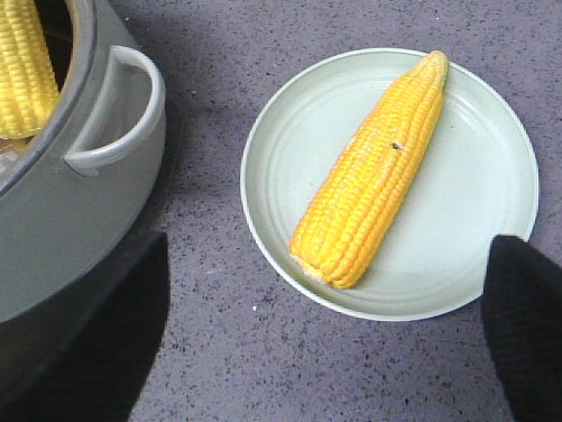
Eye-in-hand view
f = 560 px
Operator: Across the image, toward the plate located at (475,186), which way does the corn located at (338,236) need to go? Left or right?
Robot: right
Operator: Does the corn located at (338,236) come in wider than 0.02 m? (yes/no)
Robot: Yes.
